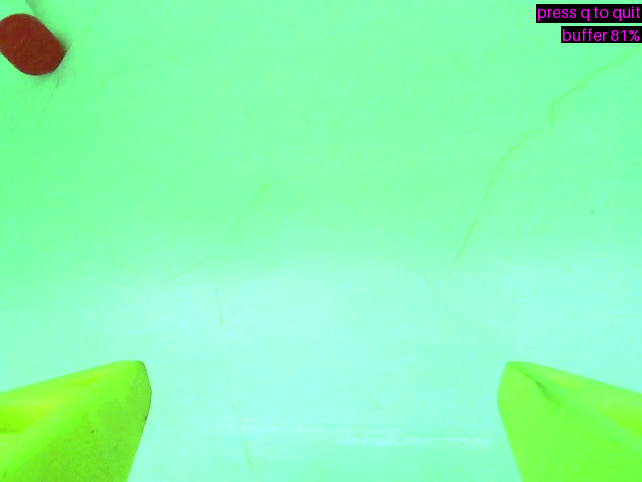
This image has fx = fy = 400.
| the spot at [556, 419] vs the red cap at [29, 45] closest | the spot at [556, 419] |
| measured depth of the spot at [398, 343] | 188 millimetres |
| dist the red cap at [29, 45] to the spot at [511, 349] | 308 millimetres |
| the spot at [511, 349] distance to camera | 173 millimetres |
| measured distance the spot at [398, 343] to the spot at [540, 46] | 147 millimetres |
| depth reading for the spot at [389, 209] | 190 millimetres |
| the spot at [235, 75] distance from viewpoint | 215 millimetres |
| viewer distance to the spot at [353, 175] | 195 millimetres |
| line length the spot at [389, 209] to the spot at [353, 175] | 25 millimetres |
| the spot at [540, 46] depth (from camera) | 171 millimetres |
